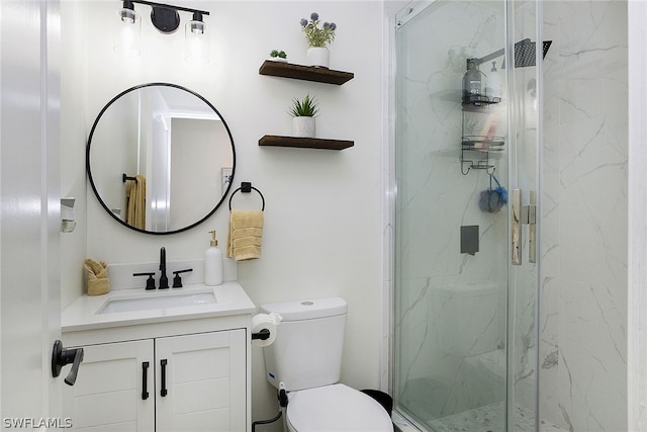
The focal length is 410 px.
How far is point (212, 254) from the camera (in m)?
1.798
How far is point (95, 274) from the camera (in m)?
1.641
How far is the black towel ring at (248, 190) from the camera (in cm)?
189.6
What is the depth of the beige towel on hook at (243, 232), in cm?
181.2
